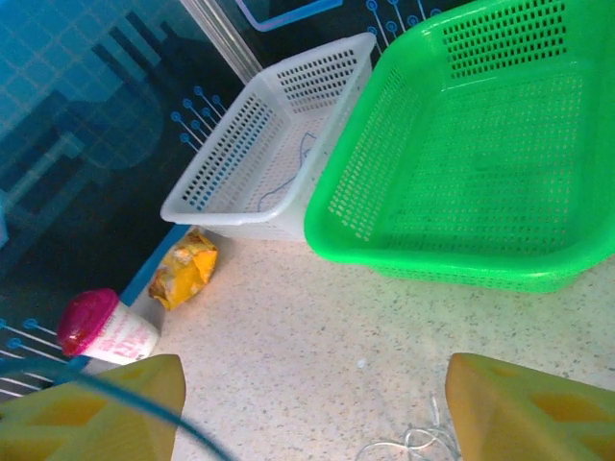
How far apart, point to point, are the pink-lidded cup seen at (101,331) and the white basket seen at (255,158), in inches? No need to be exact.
About 14 inches.
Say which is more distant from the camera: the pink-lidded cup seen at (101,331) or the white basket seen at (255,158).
The white basket is more distant.
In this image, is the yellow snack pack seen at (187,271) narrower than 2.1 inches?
no
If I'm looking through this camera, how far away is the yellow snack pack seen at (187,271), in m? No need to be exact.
That's 0.55 meters.
